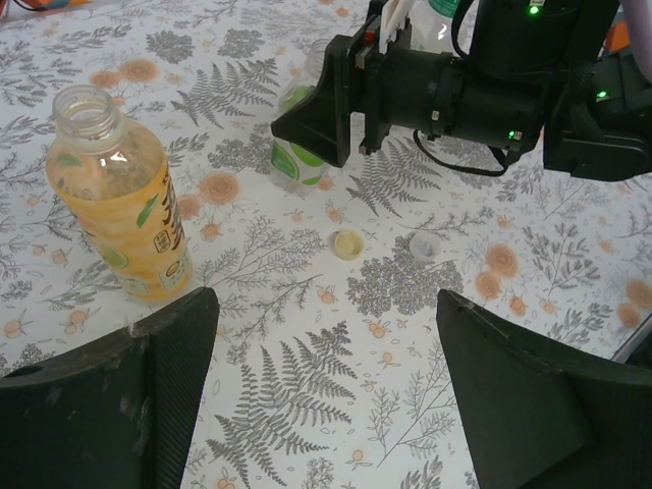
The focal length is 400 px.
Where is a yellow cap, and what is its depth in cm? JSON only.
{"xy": [349, 243], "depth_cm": 42.1}
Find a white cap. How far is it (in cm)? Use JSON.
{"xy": [424, 243], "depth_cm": 44.5}
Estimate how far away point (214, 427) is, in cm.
32.2
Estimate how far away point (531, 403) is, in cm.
8.3
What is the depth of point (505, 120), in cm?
26.9
